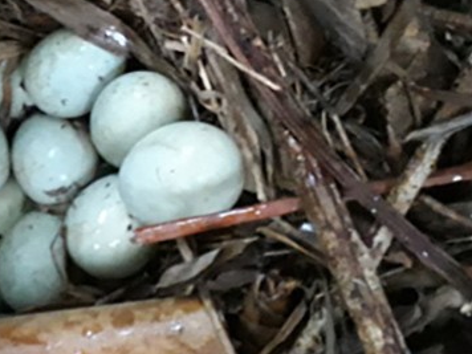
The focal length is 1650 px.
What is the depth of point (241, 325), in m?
0.738
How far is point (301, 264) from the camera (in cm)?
73.7
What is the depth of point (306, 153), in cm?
72.0
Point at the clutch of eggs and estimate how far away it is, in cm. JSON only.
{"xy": [27, 174], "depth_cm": 81.5}
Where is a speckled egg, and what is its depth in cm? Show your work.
Position in the image: (182, 173)
Edge pixels: (119, 188), (241, 157)
Size in pixels = √((241 - 119)² + (188 - 157)²) = 126 px
Real size ≈ 5.7 cm
Depth = focal length × real size / size in pixels = 1650 × 5.7 / 126 = 74.6 cm
